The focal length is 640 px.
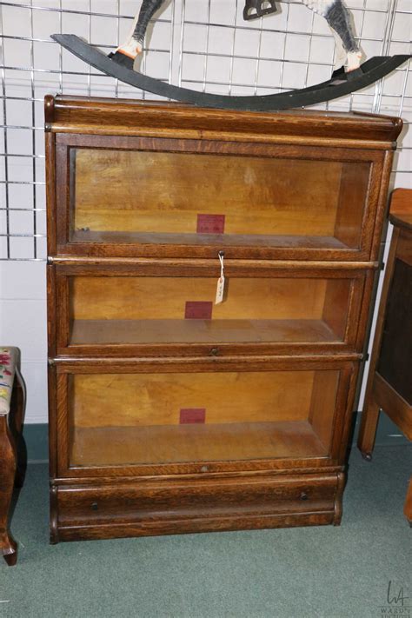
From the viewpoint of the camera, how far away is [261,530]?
2.00 metres

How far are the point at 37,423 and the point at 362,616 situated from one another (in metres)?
1.24

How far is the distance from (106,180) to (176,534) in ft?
3.51

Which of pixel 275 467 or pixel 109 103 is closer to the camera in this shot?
pixel 109 103

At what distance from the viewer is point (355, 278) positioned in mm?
1824

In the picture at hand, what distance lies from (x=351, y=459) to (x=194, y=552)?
2.64 ft

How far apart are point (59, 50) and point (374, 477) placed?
1777 millimetres

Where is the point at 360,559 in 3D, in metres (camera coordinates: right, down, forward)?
(0.46, 0.74, 1.91)

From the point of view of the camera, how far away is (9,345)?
86.4 inches

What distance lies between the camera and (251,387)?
2.16 metres

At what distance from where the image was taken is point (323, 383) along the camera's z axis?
2066 millimetres

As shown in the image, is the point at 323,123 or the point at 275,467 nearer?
the point at 323,123

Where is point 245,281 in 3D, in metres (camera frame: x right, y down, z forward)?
(0.12, -0.09, 2.02)

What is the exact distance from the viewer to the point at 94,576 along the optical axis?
1779 millimetres

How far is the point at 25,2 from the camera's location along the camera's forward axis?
1.88 metres

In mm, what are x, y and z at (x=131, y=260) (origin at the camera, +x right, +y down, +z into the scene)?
(-194, -127, 1680)

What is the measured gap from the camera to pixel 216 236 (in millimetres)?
1846

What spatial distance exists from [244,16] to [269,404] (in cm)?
123

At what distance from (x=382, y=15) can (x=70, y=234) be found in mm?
1252

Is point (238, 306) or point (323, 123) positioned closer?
point (323, 123)

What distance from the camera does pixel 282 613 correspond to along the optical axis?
1695mm
